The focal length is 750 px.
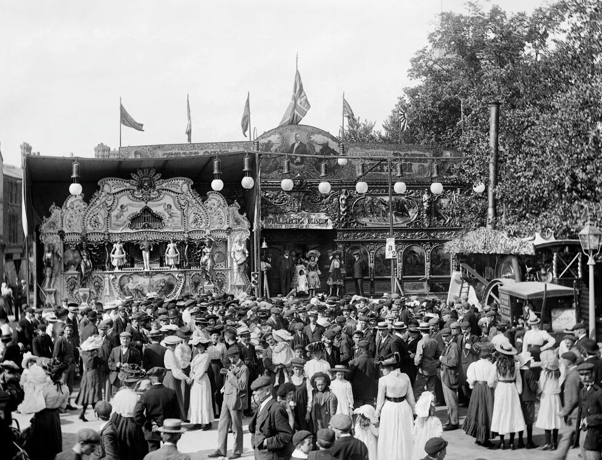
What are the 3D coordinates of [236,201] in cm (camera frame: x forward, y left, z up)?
(2901, 251, 110)

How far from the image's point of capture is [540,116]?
2026 cm

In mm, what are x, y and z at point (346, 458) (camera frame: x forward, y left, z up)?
(7670, -471, -2341)

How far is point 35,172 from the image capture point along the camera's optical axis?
27022mm

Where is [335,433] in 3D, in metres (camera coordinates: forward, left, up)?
(8.04, -0.37, -2.18)

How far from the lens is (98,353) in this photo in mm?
13379

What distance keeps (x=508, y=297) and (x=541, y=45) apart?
36.5ft

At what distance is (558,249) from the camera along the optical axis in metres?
19.1

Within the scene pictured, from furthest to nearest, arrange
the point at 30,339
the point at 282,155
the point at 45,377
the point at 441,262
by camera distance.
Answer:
1. the point at 441,262
2. the point at 282,155
3. the point at 30,339
4. the point at 45,377

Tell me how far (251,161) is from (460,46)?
15.4 m

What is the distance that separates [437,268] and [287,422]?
23437mm

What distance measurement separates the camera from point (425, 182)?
3136 centimetres

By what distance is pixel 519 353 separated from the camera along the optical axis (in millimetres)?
12350

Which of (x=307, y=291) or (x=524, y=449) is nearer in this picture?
(x=524, y=449)

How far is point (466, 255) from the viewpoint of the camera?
24504mm

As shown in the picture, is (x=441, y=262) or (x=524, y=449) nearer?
(x=524, y=449)

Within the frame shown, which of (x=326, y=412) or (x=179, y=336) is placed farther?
(x=179, y=336)

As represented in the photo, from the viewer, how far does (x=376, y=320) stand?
16865 millimetres

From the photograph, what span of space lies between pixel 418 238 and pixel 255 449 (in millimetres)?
23198

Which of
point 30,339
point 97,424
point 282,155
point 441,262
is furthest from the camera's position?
point 441,262

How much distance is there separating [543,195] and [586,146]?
9.35 ft

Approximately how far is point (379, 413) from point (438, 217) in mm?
22156

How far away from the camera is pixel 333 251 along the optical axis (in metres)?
30.3
